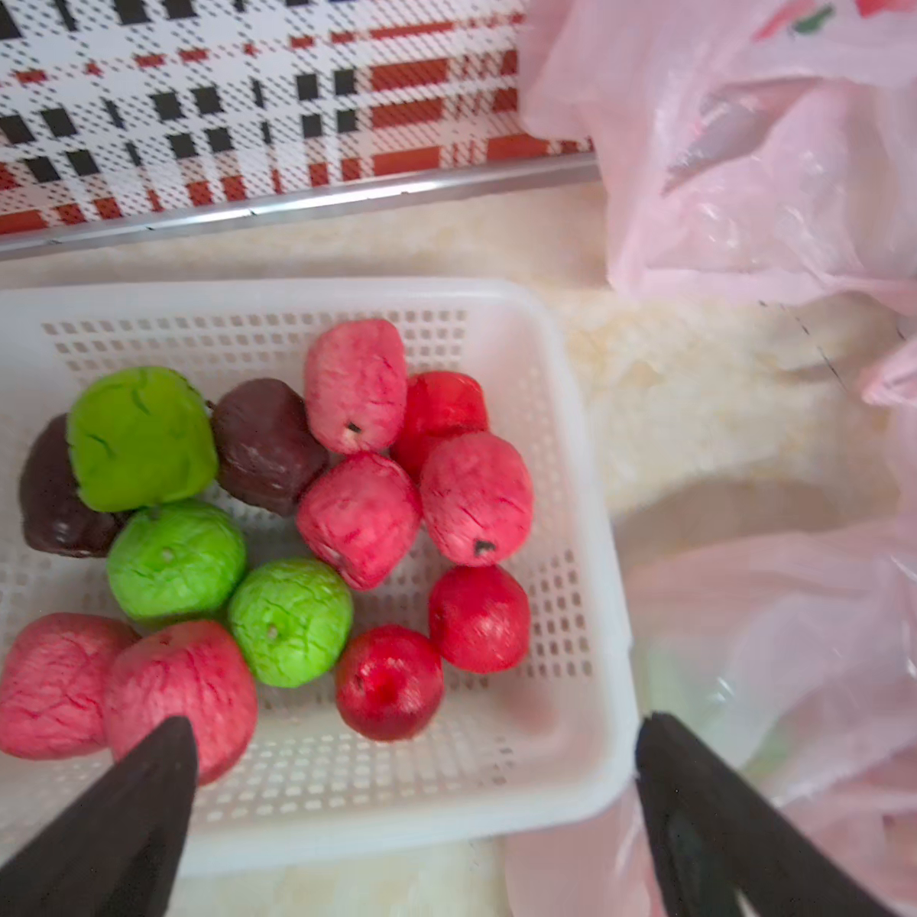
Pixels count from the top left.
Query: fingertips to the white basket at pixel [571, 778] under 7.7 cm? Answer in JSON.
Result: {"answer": false}
